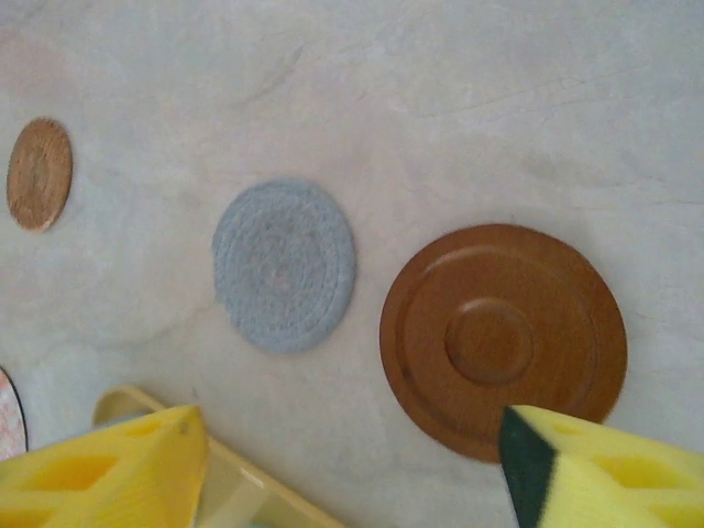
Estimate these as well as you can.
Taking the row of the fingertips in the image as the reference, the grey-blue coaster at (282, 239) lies above it.
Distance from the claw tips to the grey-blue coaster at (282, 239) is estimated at 0.18m.
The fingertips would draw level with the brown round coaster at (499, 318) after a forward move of 0.10m.
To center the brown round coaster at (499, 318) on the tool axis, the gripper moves 0.07m to the right and 0.04m down.
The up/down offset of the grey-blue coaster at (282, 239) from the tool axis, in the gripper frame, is 0.03m down.
